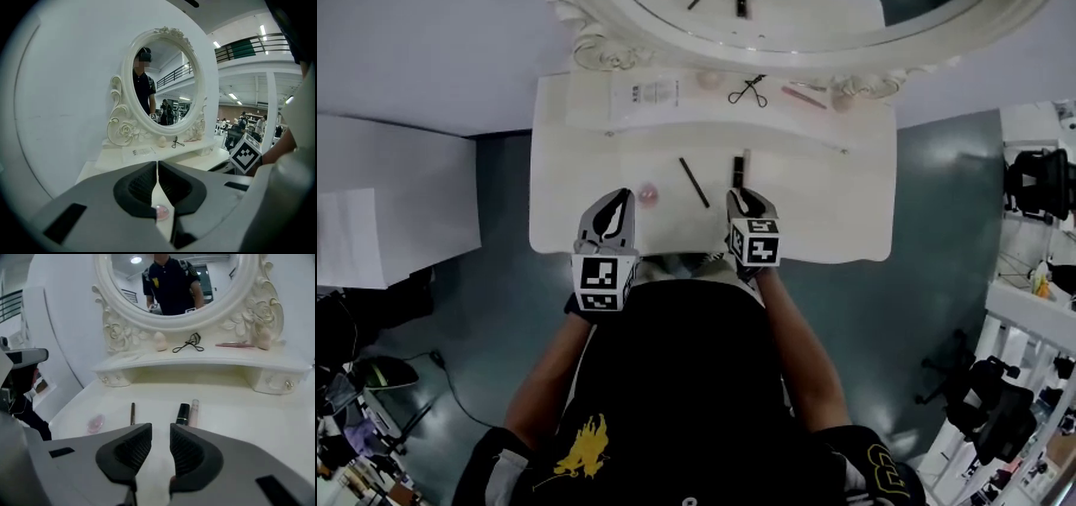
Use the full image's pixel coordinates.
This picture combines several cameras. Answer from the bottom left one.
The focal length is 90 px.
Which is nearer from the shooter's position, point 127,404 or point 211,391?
point 211,391

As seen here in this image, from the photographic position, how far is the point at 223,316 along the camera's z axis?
0.18m

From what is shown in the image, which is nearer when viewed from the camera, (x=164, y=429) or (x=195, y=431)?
(x=195, y=431)

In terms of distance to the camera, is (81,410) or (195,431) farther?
(81,410)

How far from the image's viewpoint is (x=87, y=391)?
378 mm

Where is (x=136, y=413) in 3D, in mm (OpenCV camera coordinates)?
(-54, 83, 216)

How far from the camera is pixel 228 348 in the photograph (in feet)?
0.63

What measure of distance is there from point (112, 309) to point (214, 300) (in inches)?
13.42

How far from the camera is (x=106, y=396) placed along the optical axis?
0.31 metres

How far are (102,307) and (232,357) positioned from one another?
47.9 cm

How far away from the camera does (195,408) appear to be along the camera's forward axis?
0.17 meters

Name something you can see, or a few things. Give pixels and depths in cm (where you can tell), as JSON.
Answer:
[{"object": "egg-shaped sponge", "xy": [160, 341], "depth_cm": 26.5}, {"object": "pale tube", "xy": [194, 410], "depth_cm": 16.8}, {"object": "mirror", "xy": [219, 265]}]

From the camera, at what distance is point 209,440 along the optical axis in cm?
6.1

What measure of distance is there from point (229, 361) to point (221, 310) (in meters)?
0.15

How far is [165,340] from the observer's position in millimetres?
267

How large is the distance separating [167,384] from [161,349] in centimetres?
11.3

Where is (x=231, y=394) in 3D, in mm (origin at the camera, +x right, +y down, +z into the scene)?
(183, 36, 186)

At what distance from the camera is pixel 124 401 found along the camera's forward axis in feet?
0.86
